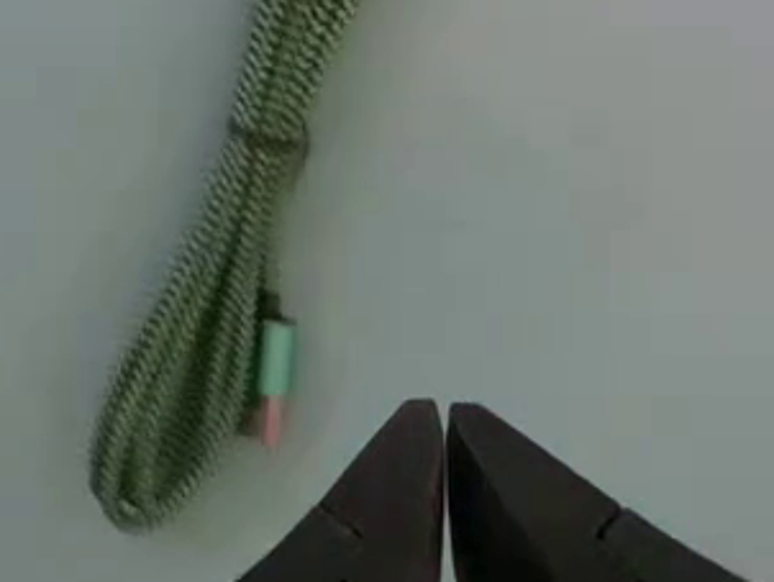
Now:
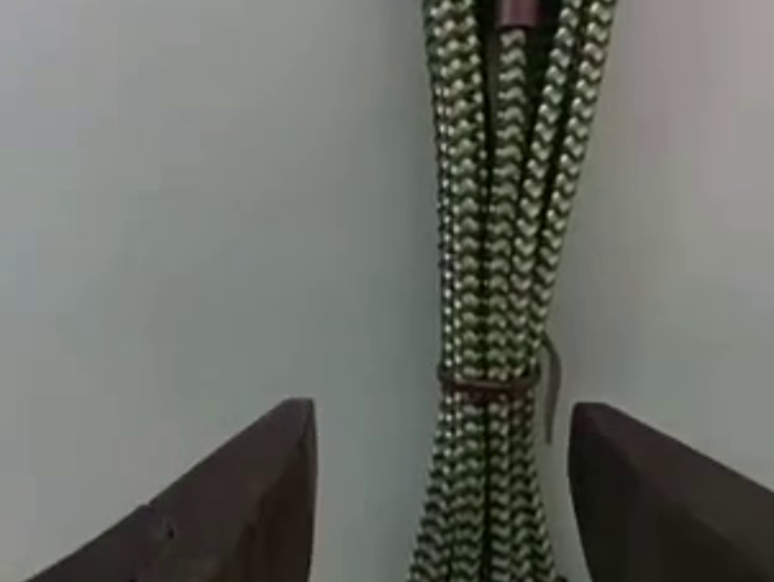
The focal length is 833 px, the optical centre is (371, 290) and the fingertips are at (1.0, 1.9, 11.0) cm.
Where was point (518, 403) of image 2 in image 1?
[277, 162]
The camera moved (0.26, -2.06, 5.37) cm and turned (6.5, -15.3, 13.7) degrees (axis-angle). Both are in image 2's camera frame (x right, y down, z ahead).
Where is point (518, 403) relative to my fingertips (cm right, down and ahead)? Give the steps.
Same point in image 1: (277, 162)
Lens distortion: small
Corrected for the turn = (277, 162) rotated by (-6.5, 15.3, -13.7) degrees = (482, 256)
Parallax in y = 256 - 403 = -147 px
Pixels from centre = 256 - 290 = -34 px
Depth = (focal length * move down - pixels from centre * move ahead) / parallax = (833 * (-2.06) - (-34) * 5.37) / (-147) = (-1715.98 - (-182.58)) / (-147) = -1533.4 / (-147) = 10.4 cm
Right of the camera = (x - centre x) * depth / focal length = (518 - 371) * 10.4 / 833 = 1.8 cm
Down from the camera = (y - centre y) * depth / focal length = (403 - 290) * 10.4 / 833 = 1.4 cm
From the fingertips = (right, down, depth) - fingertips = (1.8, 1.4, 10.4) - (1.0, 1.9, 11.0) = (0.8, -0.5, -0.6) cm
Is that point where the fingertips would close? yes
